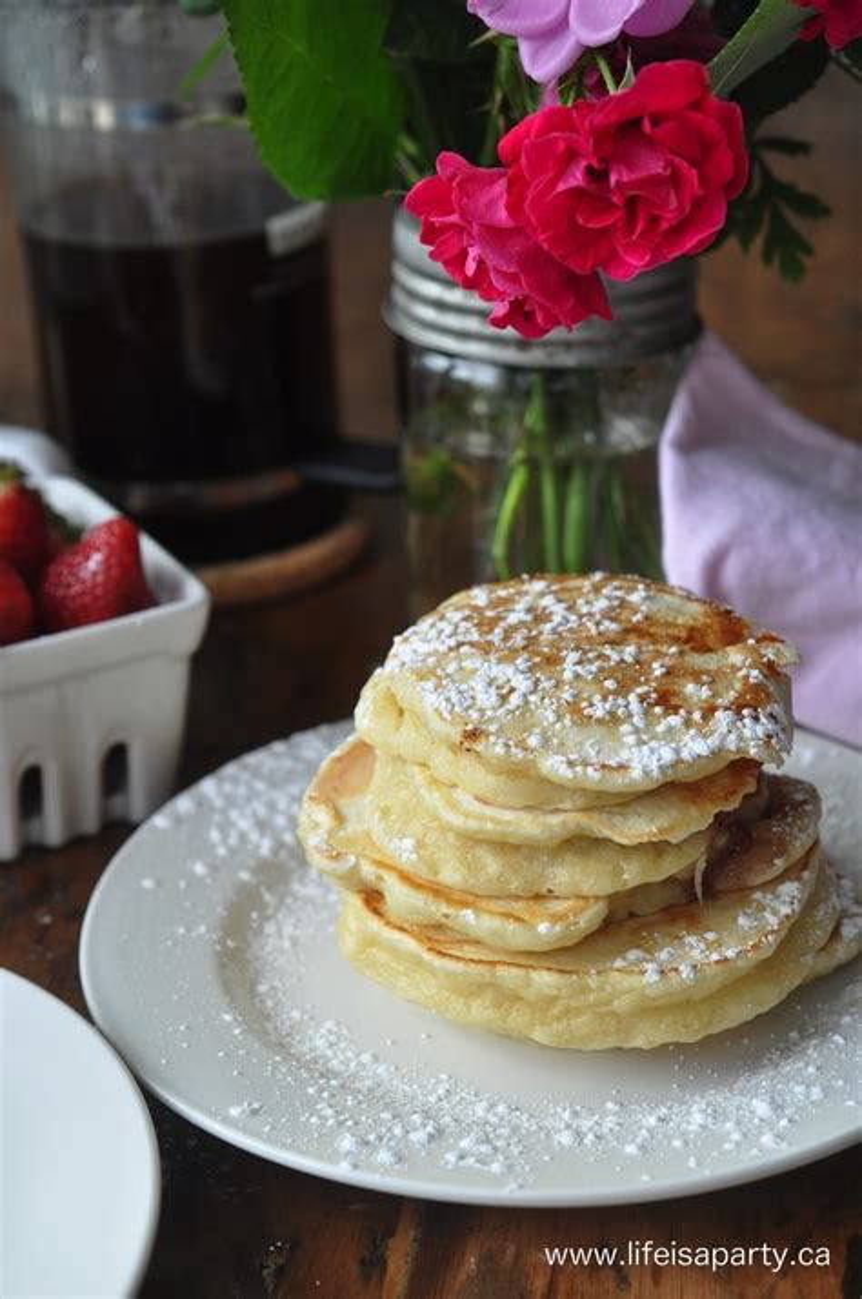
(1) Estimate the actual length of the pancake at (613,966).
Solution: approx. 0.107m
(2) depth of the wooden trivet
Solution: approx. 0.868m
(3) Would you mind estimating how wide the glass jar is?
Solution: approx. 0.106m
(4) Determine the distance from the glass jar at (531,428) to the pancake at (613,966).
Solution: approx. 0.195m
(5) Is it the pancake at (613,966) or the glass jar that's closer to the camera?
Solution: the pancake
